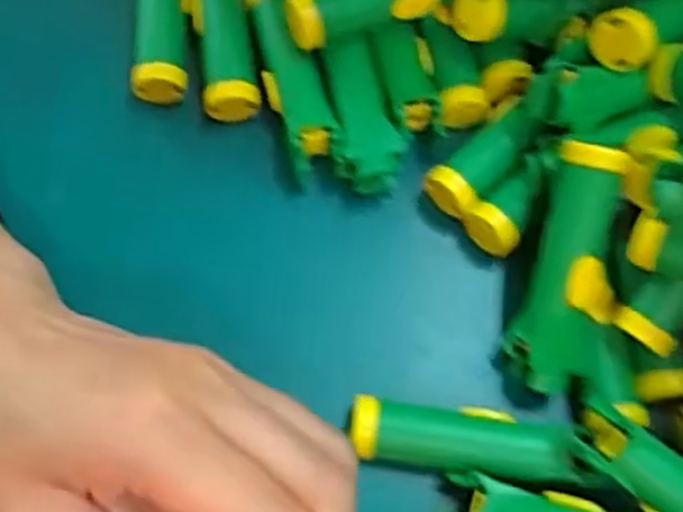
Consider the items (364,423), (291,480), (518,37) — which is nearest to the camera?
(291,480)

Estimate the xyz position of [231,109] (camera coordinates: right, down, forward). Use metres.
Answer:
(-0.041, -0.055, 0.323)

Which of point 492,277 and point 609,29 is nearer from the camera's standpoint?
point 609,29

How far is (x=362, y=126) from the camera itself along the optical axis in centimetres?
31.7

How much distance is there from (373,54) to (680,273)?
13.2 cm

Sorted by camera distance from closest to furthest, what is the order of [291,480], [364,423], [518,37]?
[291,480] → [364,423] → [518,37]

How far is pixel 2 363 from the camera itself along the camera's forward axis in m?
0.230

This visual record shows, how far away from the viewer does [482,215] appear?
308 mm

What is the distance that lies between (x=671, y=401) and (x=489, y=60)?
0.138 m

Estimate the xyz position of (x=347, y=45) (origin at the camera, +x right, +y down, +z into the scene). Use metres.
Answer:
(0.002, -0.078, 0.320)

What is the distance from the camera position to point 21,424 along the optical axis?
0.214 metres

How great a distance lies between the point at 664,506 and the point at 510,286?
0.096 m

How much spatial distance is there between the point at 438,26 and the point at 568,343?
0.421 feet

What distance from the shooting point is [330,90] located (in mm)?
321

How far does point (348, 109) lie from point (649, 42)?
0.344 feet

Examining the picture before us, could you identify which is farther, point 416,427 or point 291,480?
point 416,427

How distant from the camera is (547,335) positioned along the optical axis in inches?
11.62

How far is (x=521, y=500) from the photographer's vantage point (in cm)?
26.9

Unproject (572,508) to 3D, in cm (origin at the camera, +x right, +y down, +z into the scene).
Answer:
(6.9, 7.6, 26.6)

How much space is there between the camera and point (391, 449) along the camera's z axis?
283mm

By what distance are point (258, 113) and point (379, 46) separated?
52 millimetres

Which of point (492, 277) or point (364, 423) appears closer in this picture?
point (364, 423)

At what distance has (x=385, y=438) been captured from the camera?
282 millimetres
